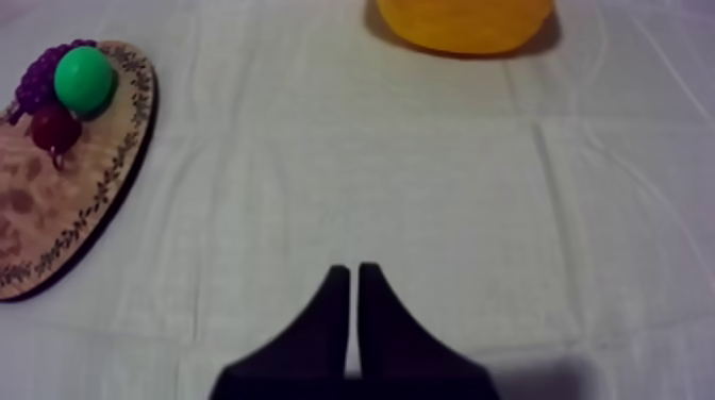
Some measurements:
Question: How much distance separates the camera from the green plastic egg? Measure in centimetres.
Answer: Approx. 30.4 cm.

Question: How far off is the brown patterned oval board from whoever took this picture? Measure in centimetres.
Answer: Approx. 28.7 cm.

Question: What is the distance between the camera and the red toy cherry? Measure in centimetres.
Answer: Approx. 30.0 cm.

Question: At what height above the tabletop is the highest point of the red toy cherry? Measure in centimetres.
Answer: Approx. 4.2 cm.

